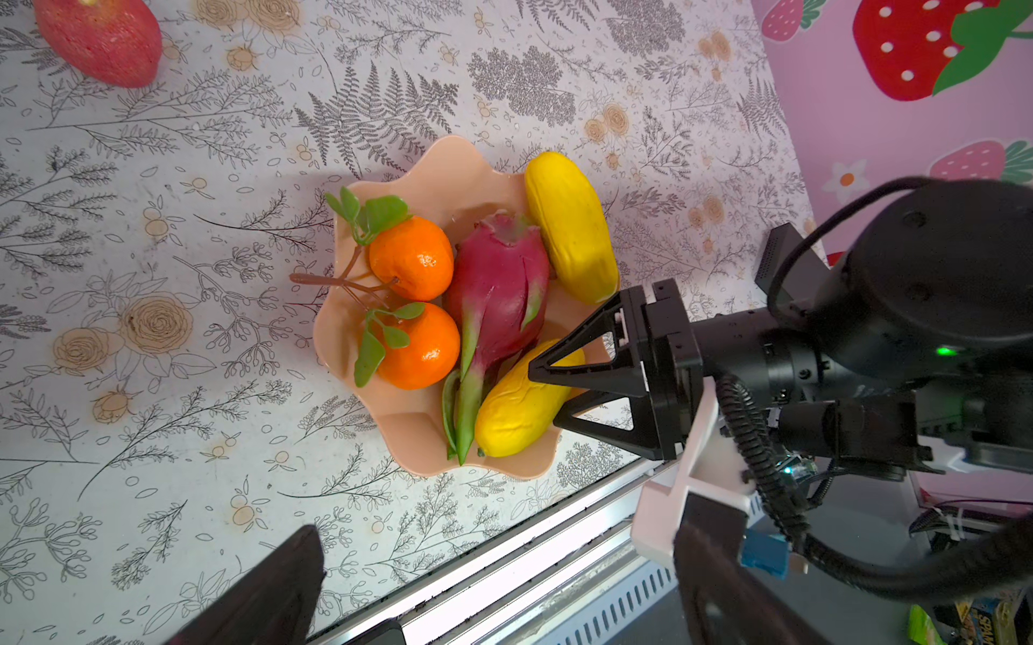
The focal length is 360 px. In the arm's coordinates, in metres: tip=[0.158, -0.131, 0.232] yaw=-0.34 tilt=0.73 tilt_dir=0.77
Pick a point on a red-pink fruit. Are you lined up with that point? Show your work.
Red-pink fruit: pixel (105, 34)
Spot straight below the gripper: (409, 457)
Offset right in the picture ~ -0.193 m
Offset up in the picture ~ 0.247 m
Picture right, in the arm's axes = (cos(yaw), sin(yaw)) = (cos(-0.34), sin(-0.34)) = (0.943, -0.333)
Picture up, in the arm's axes = (-sin(yaw), cos(yaw)) = (0.333, 0.943)
Move = offset right * picture right + offset up * picture up = -0.193 * (0.943, -0.333) + 0.247 * (0.333, 0.943) = (-0.100, 0.297) m
Goal = tip + move = (0.158, -0.131) + (-0.100, 0.297) = (0.058, 0.166) m
Length of the move = sqrt((-0.100)**2 + 0.297**2) = 0.313 m
Lined up (within 0.02 m)? 0.313 >= 0.02, so no
